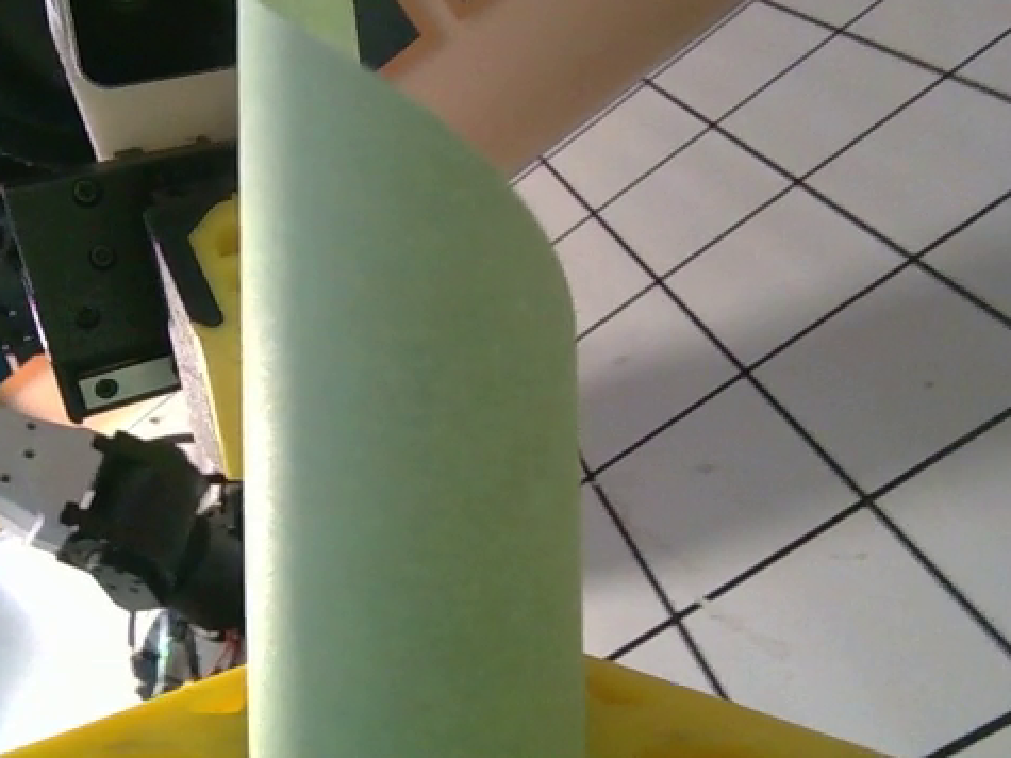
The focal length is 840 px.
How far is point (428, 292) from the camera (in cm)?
5.8
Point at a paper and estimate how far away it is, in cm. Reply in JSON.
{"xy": [420, 729], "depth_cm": 5.7}
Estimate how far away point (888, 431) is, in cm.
38.5
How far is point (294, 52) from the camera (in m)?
0.061
